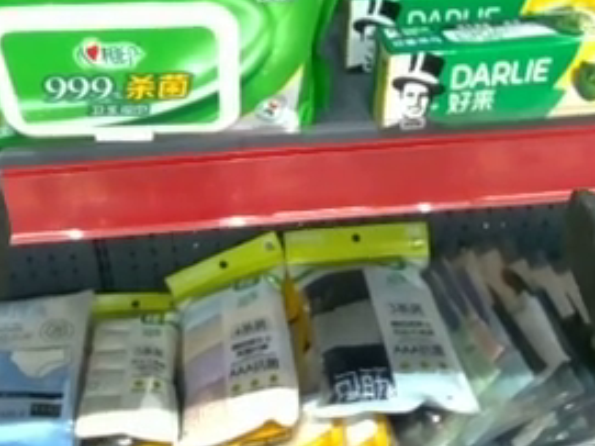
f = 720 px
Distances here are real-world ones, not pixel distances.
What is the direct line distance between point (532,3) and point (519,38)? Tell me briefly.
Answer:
The estimated distance from point (519,38) to point (532,3) is 6 cm.
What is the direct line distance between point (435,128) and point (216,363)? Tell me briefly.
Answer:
The estimated distance from point (216,363) to point (435,128) is 40 cm.
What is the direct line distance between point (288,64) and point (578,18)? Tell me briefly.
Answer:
The estimated distance from point (578,18) to point (288,64) is 17 cm.
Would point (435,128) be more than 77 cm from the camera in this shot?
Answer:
no
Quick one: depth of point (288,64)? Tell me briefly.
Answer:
The distance from the camera to point (288,64) is 35 cm.
